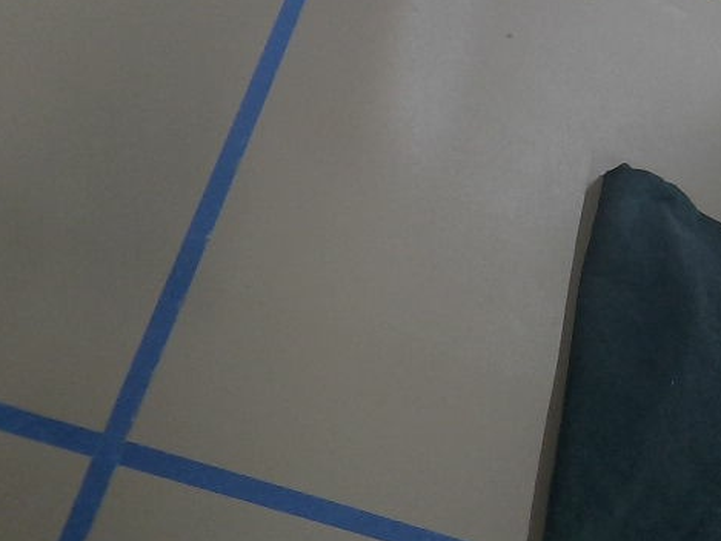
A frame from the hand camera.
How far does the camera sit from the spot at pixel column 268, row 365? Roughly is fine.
32 centimeters.
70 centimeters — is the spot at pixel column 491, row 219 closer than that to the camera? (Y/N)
Y.
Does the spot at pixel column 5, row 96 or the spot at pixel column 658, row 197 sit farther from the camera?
The spot at pixel column 658, row 197.
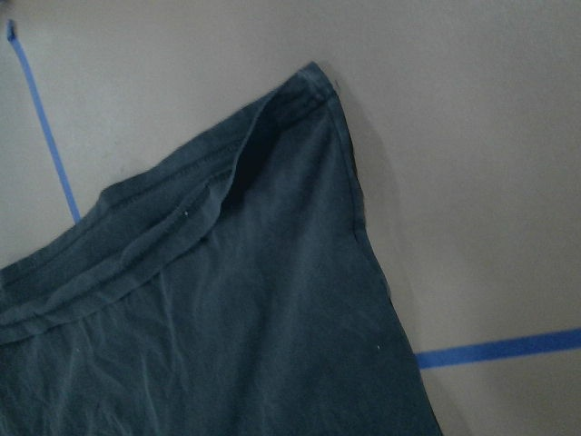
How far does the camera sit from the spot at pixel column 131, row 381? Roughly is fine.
36 centimeters.
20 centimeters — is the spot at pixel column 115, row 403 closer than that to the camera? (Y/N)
N.
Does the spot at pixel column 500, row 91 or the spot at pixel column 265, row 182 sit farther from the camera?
The spot at pixel column 265, row 182.
